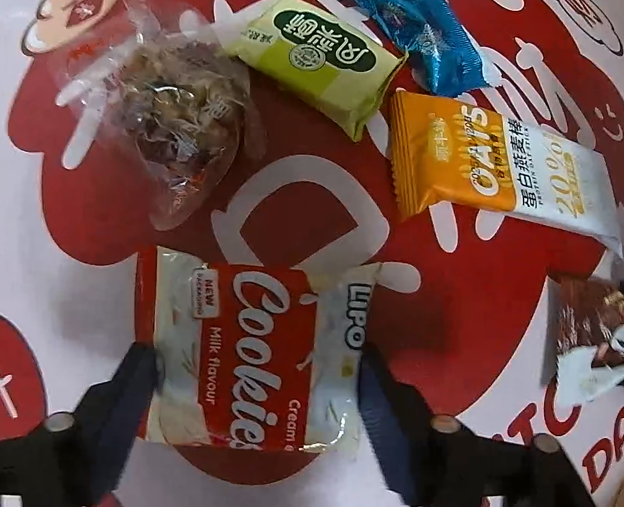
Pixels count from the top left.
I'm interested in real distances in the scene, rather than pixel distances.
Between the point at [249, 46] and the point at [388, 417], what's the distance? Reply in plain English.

Straight-line distance, the point at [249, 46] to the point at [388, 417]: 13.5 cm.

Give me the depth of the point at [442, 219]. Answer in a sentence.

Seen from the camera, the point at [442, 219] lies at a depth of 13.8 cm.

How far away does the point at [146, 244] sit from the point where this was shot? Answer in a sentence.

The point at [146, 244] sits 12.5 cm from the camera.

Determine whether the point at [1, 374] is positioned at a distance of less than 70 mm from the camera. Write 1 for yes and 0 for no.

0

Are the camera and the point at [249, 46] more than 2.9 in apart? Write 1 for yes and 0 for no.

1

